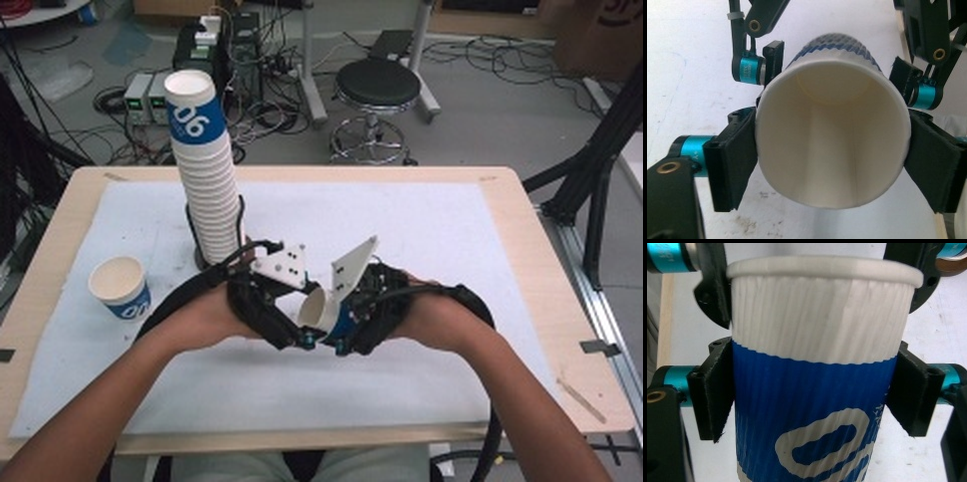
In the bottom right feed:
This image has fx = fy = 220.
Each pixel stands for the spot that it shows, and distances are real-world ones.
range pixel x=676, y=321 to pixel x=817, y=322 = 195 mm
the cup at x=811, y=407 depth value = 61 mm
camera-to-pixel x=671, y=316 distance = 198 mm
